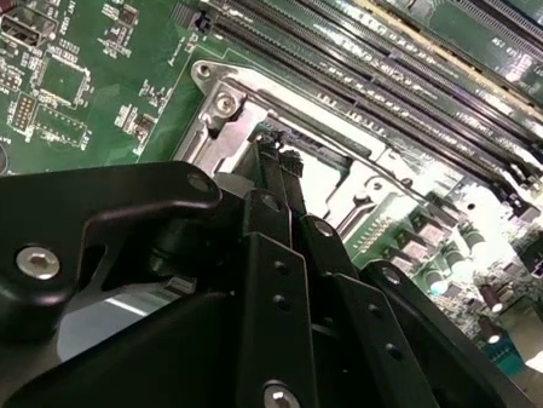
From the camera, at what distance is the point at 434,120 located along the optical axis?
184mm

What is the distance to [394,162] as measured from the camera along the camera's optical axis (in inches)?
7.75

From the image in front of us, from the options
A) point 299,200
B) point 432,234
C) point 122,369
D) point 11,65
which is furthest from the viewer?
point 432,234

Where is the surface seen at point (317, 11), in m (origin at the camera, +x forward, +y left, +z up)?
(0.161, -0.015, 0.065)

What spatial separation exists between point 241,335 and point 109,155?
0.141 m

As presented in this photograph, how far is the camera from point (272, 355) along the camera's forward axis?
0.072 meters

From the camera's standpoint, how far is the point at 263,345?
2.85 inches

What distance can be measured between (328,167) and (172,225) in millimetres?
99

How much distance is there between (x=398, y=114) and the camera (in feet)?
0.607

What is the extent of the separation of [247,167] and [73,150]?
8.1 cm

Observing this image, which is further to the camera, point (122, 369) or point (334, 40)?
point (334, 40)

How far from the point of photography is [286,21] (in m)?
0.162

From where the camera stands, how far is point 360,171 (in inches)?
7.58

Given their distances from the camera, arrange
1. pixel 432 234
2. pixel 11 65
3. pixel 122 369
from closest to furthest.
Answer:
pixel 122 369
pixel 11 65
pixel 432 234

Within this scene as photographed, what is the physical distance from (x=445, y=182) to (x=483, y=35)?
0.060 m

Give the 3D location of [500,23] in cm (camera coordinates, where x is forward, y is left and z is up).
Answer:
(15.8, -7.4, 5.8)

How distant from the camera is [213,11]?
0.154 m

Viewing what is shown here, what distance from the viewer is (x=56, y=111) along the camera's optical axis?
0.181m

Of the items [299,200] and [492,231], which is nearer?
[299,200]

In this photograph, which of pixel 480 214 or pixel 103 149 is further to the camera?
pixel 480 214

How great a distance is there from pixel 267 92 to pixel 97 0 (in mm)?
68

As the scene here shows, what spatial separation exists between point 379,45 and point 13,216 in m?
0.136

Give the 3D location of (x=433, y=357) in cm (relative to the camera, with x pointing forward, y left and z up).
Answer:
(10.3, -3.4, -3.2)
